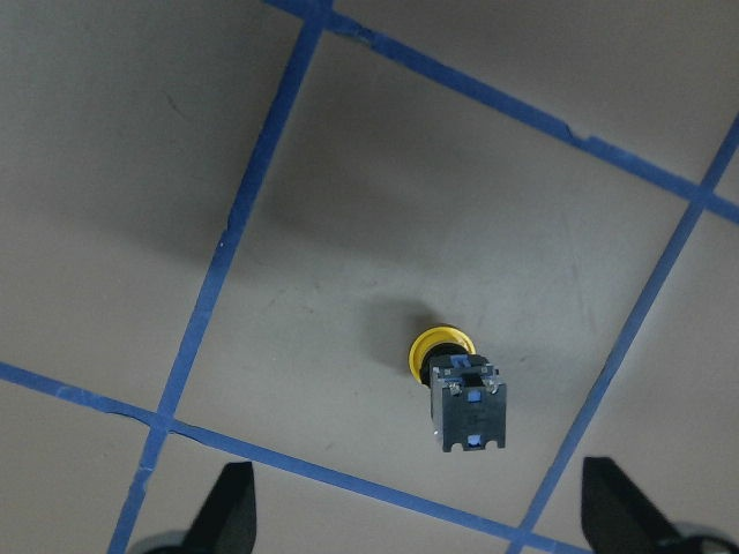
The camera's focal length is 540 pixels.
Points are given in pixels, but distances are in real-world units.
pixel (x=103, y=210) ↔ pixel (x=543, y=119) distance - 0.240 m.
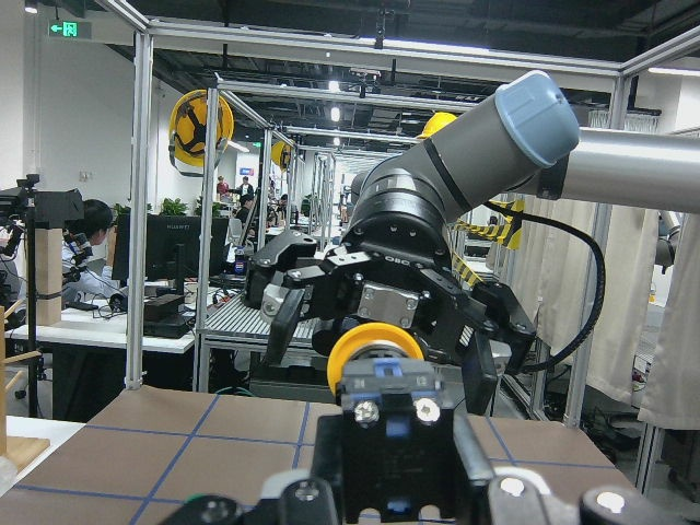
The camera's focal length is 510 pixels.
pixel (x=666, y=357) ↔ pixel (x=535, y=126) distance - 2.079 m.
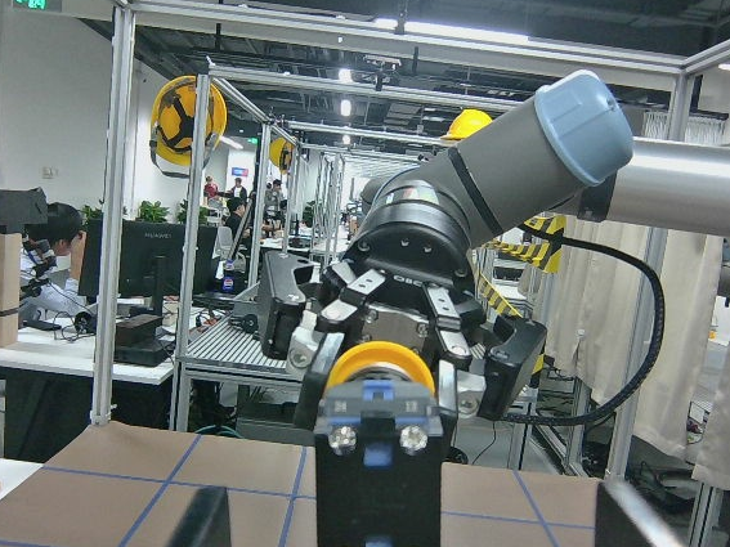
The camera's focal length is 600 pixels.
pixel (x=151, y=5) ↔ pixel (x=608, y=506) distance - 1.387 m.
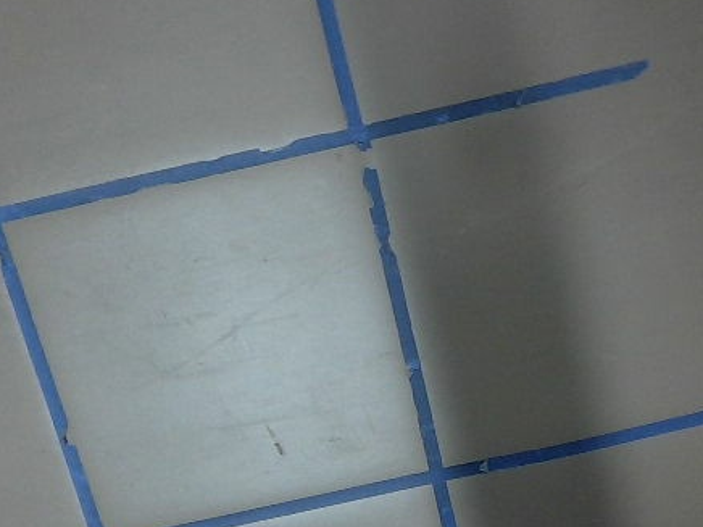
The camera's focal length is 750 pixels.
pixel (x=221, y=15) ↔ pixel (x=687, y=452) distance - 0.426 m.
